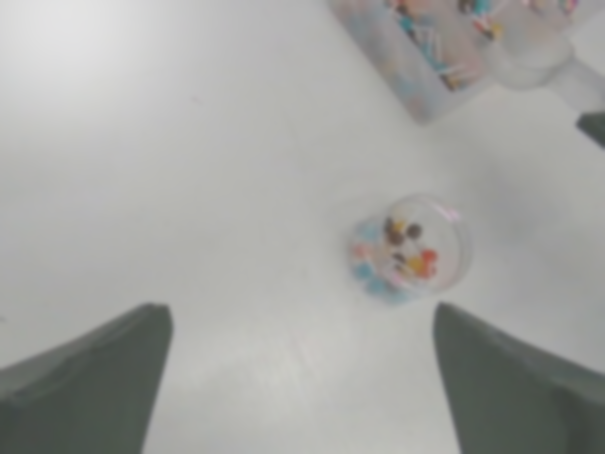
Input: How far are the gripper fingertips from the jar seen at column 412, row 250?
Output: The fingertips are 28.8 cm from the jar seen at column 412, row 250.
